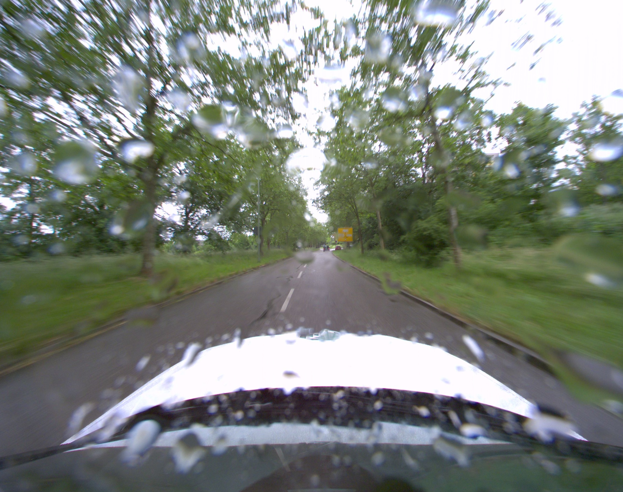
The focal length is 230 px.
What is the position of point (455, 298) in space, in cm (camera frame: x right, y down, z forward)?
(339, 128, 565)

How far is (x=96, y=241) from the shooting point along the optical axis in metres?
25.0

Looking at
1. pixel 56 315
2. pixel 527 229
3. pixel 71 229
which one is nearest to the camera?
pixel 56 315

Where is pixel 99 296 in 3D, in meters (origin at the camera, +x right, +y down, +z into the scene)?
(-5.95, 1.41, 6.41)

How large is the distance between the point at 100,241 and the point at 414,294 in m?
35.5

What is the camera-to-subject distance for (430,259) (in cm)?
1223

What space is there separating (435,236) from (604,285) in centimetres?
754

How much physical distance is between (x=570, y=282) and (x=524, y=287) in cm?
86

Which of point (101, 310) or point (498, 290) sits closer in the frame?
point (101, 310)

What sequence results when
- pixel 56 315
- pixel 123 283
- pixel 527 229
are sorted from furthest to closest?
pixel 527 229 → pixel 123 283 → pixel 56 315

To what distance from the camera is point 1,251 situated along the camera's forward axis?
20.2 m

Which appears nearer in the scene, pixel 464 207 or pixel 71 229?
pixel 464 207

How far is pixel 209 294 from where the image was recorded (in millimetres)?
8231

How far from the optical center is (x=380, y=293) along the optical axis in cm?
774

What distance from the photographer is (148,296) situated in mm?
6555

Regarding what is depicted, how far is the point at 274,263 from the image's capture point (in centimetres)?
2264

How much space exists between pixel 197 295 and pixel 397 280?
7.31m

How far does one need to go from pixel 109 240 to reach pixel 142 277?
22.4 m

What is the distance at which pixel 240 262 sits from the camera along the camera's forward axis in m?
21.4

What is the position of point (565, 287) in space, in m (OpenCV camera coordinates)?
(5.50, 0.94, 5.13)

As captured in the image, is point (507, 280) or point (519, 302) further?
point (507, 280)

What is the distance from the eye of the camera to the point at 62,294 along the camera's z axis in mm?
7009

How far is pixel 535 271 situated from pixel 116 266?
14.6m
